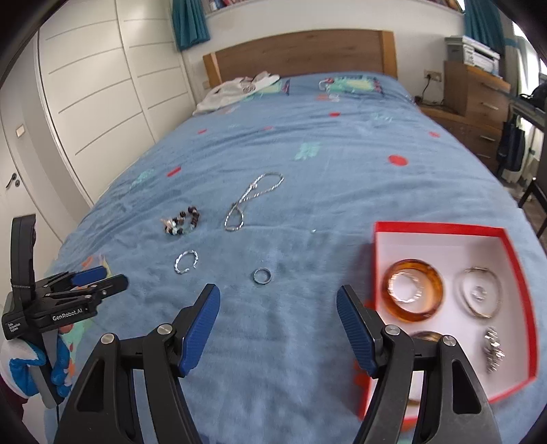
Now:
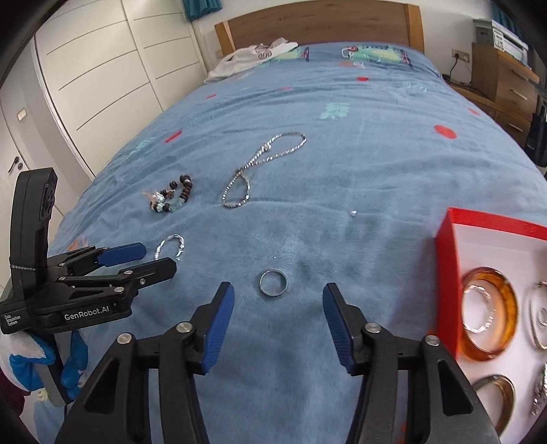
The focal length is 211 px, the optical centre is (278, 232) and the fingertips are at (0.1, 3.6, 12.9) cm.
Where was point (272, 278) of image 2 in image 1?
[262, 273]
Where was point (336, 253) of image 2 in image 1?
[302, 256]
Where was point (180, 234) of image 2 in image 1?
[194, 250]
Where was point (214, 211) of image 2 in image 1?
[219, 233]
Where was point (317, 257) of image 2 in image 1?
[289, 260]
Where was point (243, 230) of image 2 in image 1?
[241, 245]
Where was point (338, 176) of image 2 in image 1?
[304, 206]
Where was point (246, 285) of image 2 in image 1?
[245, 279]
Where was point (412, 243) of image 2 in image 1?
[353, 247]
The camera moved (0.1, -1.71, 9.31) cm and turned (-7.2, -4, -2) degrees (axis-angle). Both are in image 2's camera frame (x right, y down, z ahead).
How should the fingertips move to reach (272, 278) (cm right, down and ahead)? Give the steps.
In image 1: (262, 273)
Lens distortion: small
Without the rotation = (262, 273) rotated by (7.2, 4, 2) degrees = (276, 246)
Parallax in y = 246 - 278 = -32 px
Pixels from centre = 246 - 232 = 14 px
Depth = (focal length * move down - pixels from centre * move ahead) / parallax = (211 * (-1.71) - 14 * 9.31) / (-32) = (-360.81 - 130.34) / (-32) = -491.15 / (-32) = 15.3 cm
Right of the camera = (x - centre x) * depth / focal length = (272 - 278) * 15.3 / 211 = -0.4 cm
Down from the camera = (y - centre y) * depth / focal length = (278 - 232) * 15.3 / 211 = 3.3 cm
From the fingertips = (right, down, depth) - fingertips = (-0.4, 3.3, 15.3) - (0.1, 3.6, 12.9) = (-0.5, -0.3, 2.4) cm
Between the fingers? no
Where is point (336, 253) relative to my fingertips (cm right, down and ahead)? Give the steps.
In image 1: (302, 256)
Lens distortion: small
Without the rotation = (302, 256) rotated by (7.2, 4, 2) degrees = (316, 231)
Parallax in y = 231 - 253 = -22 px
Pixels from centre = 231 - 232 = -1 px
Depth = (focal length * move down - pixels from centre * move ahead) / parallax = (211 * (-1.71) - (-1) * 9.31) / (-22) = (-360.81 - (-9.31)) / (-22) = -351.5 / (-22) = 16.0 cm
Right of the camera ~ 4.6 cm
Down from the camera ~ 1.6 cm
From the fingertips = (right, down, depth) - fingertips = (4.6, 1.6, 16.0) - (0.1, 3.6, 12.9) = (4.5, -2.0, 3.1) cm
Between the fingers? no
